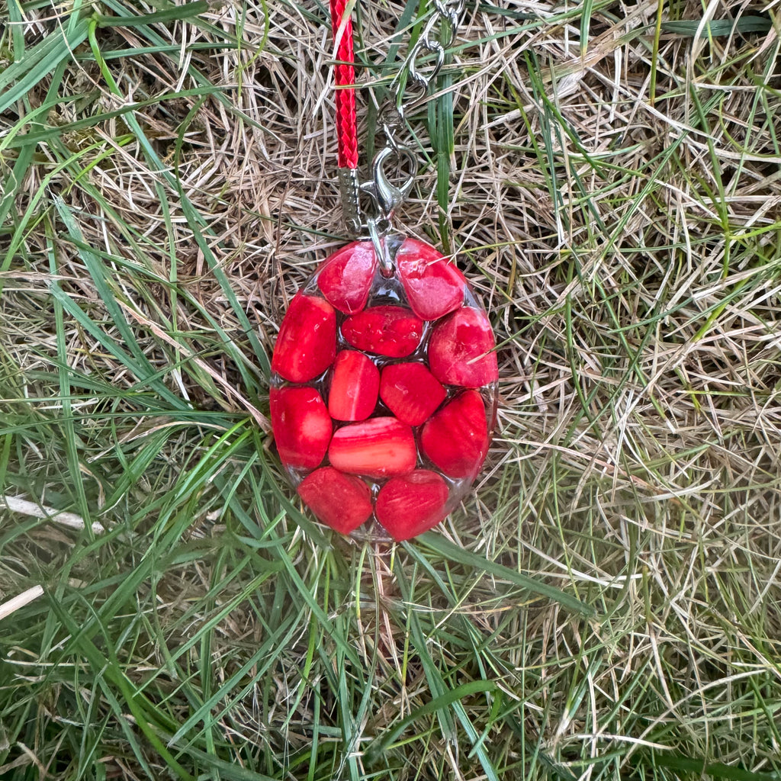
At full length, the metal clasp at <384, 185> measures close to 1.2 cm.
In reality, the metal clasp at <384, 185> is 0.7 cm wide.
From the image, the width of the red coral stone at <305, 339> is estimated at 0.9 cm.
From the look of it, the red coral stone at <305, 339> is 11.5 cm from the camera.
A gripper closing on the oval resin pendant at <385, 388> needs an opening of about 3.3 cm.
The span of the red coral stone at <305, 339> along its longest direction is 1.3 cm.
